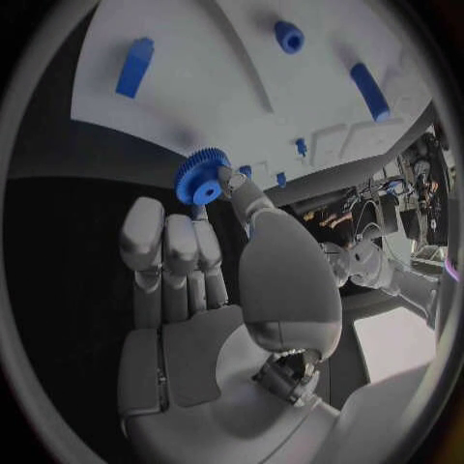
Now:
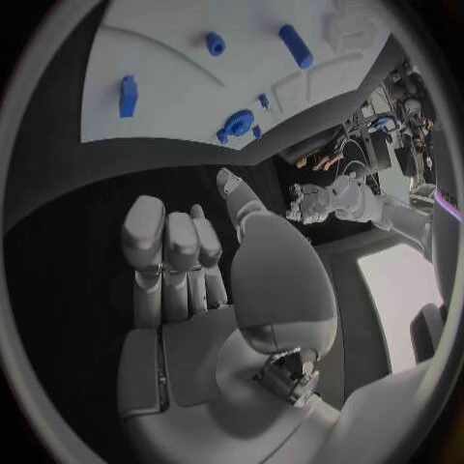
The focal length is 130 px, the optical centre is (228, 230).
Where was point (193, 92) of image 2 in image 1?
[229, 106]
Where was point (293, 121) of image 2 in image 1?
[317, 176]
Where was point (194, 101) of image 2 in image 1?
[226, 118]
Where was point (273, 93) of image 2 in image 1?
[311, 141]
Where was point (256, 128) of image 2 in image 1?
[281, 174]
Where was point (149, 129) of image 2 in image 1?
[162, 135]
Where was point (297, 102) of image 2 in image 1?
[330, 158]
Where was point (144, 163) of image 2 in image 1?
[150, 177]
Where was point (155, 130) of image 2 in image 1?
[169, 140]
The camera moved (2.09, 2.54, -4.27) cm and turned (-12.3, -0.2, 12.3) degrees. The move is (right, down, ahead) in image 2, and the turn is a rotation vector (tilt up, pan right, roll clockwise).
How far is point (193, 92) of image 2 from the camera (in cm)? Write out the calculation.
Match in image 1: (229, 106)
Lens distortion: too large to triangulate
Depth ~ 11.9 cm
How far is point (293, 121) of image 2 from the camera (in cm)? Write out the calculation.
Match in image 1: (317, 176)
Lens distortion: too large to triangulate
Depth ~ 32.3 cm
